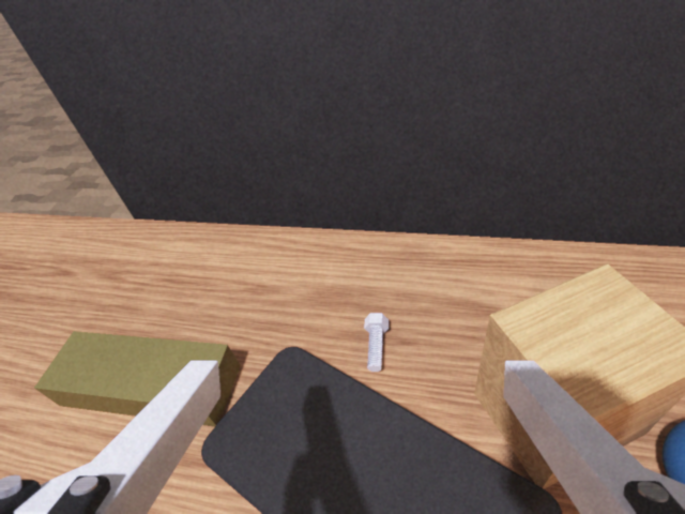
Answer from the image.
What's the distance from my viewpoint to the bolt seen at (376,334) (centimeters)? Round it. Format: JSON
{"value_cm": 25}
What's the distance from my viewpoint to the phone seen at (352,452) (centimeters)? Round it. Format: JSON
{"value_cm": 21}
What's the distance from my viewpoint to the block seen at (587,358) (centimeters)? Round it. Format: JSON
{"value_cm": 16}
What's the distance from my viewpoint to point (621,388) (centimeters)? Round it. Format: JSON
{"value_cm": 15}
